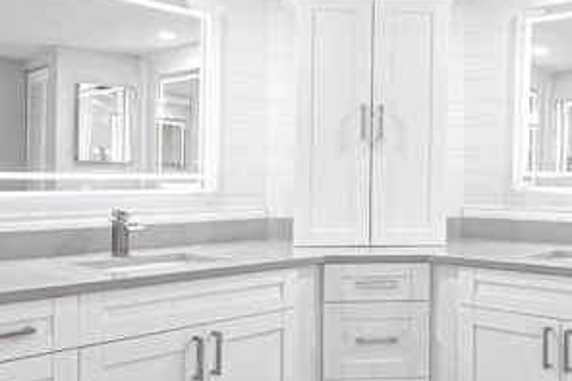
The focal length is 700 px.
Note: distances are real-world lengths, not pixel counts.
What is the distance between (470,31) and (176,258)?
1828mm

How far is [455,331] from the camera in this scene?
277 cm

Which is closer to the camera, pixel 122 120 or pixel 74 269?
pixel 74 269

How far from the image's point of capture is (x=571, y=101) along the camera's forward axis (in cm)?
314

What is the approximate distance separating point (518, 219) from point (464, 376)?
3.01 ft

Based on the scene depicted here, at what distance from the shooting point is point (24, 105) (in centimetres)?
285

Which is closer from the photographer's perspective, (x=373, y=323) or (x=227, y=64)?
(x=373, y=323)

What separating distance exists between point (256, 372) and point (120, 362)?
0.57 meters

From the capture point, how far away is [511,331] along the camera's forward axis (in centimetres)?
257

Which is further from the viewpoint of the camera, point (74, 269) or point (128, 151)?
point (128, 151)

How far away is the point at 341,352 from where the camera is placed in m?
2.87

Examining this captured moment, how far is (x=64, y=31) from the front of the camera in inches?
117

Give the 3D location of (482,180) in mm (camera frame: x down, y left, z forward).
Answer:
(-50, -992, 3462)

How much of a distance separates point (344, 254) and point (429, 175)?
1.80 feet

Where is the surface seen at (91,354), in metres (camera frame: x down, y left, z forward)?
(0.50, 0.57, 2.21)

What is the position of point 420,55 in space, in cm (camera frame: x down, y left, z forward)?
(-60, -60, 310)

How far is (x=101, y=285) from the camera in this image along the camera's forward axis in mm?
2221

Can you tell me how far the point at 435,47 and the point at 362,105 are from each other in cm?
42

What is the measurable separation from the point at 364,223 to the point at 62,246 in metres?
1.23

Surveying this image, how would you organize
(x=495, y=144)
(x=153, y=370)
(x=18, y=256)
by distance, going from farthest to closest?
(x=495, y=144) > (x=18, y=256) > (x=153, y=370)

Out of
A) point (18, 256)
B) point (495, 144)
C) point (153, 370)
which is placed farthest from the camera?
point (495, 144)

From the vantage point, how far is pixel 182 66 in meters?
3.32

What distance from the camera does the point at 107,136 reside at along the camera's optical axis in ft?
10.1
